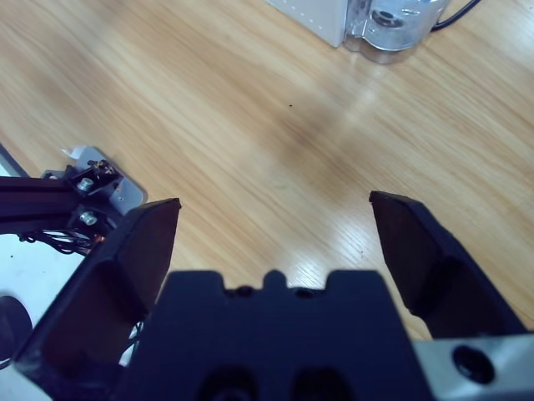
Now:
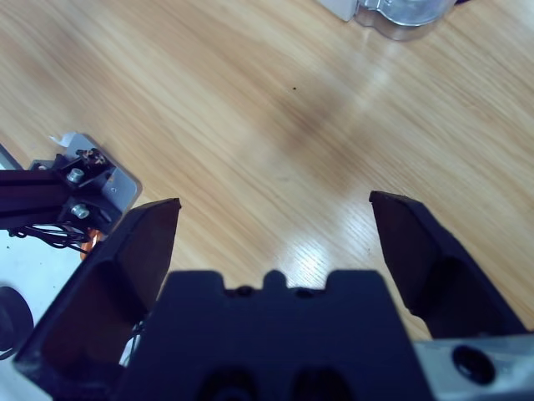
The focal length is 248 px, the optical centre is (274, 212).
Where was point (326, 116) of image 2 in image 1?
[320, 130]
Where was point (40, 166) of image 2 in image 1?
[51, 176]
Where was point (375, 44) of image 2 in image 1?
[361, 67]
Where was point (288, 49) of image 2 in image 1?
[284, 72]
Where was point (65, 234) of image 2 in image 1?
[72, 240]
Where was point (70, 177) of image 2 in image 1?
[80, 186]
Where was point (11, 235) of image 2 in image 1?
[21, 239]
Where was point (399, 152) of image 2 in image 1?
[386, 161]
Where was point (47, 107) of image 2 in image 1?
[60, 122]
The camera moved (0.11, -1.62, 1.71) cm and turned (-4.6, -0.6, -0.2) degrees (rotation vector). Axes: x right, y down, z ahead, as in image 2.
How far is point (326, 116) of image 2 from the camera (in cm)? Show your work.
Same point in image 1: (320, 130)
Lens distortion: small
Corrected for the turn = (320, 130) rotated by (4.6, 0.6, 0.2) degrees = (324, 107)
Parallax in y = 107 - 116 = -9 px, too small to triangulate
Estimated depth ≈ 25.0 cm
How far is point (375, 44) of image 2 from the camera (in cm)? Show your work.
Same point in image 1: (361, 67)
Lens distortion: small
Corrected for the turn = (361, 67) rotated by (4.6, 0.6, 0.2) degrees = (369, 39)
Parallax in x = 369 - 375 = -6 px, too small to triangulate
Estimated depth ≈ 23.2 cm
